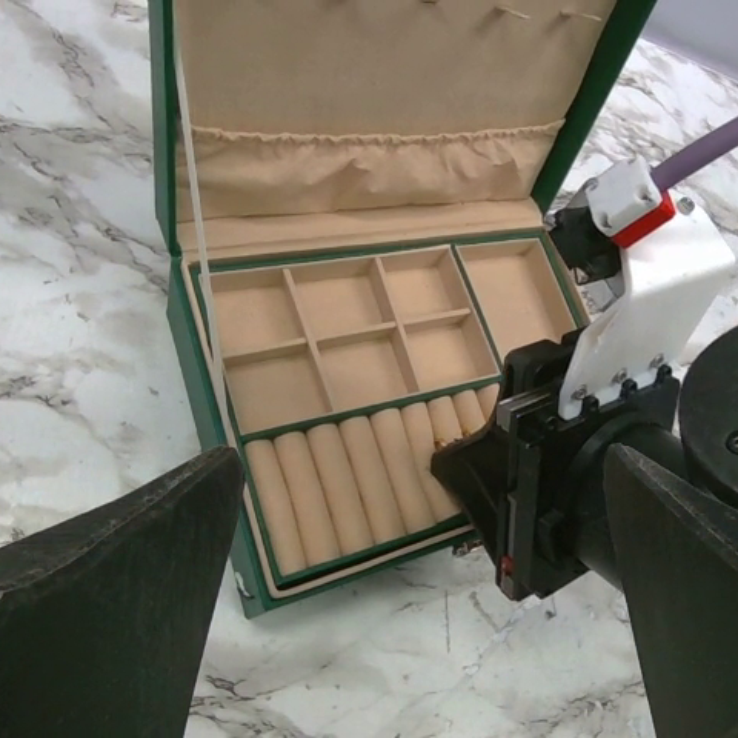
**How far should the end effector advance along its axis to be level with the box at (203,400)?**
around 0.110 m

